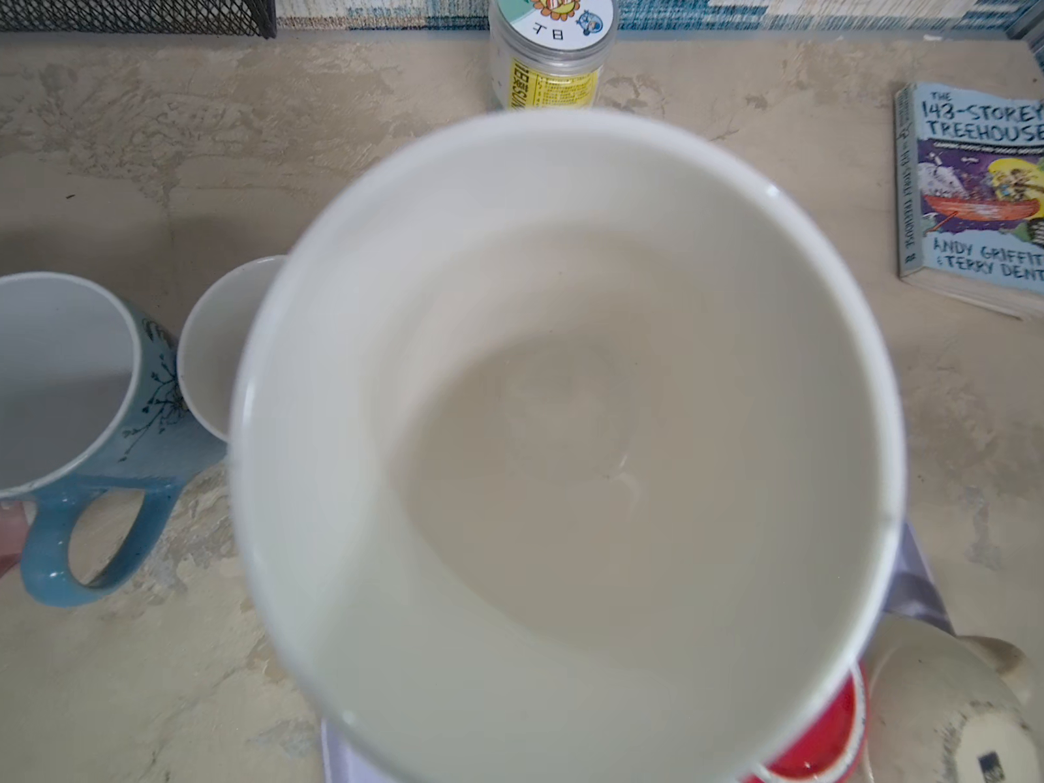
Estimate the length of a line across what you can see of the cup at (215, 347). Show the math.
Real size ≈ 6.8 cm
Edge pixels: (194, 415), (243, 264)
Size in the image = √((243 - 194)² + (415 - 264)²) = 159 px
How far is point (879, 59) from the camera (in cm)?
45.1
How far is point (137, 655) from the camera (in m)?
0.231
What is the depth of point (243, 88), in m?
0.330
